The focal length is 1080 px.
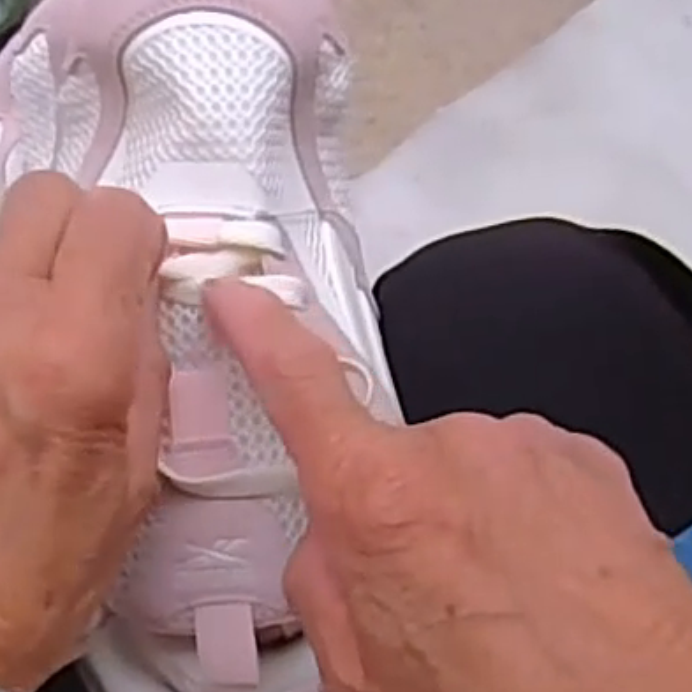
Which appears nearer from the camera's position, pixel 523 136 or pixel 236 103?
pixel 236 103

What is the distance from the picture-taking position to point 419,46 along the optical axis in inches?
31.64

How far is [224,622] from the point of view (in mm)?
287

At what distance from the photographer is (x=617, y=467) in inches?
9.93

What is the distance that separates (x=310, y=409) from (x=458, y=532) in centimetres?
4.3

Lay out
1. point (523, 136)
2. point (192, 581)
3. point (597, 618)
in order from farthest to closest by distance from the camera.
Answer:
point (523, 136), point (192, 581), point (597, 618)

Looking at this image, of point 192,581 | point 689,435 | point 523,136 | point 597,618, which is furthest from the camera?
point 523,136

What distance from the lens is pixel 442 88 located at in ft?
2.62

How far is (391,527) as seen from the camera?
0.22 m

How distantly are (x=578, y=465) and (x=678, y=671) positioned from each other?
0.05 m

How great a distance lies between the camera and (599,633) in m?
0.21

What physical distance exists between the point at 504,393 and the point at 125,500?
14.4 centimetres

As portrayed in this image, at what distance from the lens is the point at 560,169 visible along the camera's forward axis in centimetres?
79.4

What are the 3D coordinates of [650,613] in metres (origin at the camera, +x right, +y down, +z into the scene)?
(0.060, 0.053, 0.218)

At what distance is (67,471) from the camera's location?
220 mm

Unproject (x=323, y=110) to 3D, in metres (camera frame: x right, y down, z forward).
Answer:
(-0.007, -0.071, 0.323)

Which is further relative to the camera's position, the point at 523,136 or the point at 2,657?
the point at 523,136

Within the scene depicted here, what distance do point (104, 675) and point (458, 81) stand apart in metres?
0.59

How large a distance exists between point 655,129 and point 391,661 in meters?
0.67

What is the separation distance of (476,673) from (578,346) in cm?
15.2

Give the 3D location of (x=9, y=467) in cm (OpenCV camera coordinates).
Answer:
(-6.7, 2.4, 21.5)

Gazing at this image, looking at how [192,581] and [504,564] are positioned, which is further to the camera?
[192,581]

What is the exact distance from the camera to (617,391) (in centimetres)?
33.8
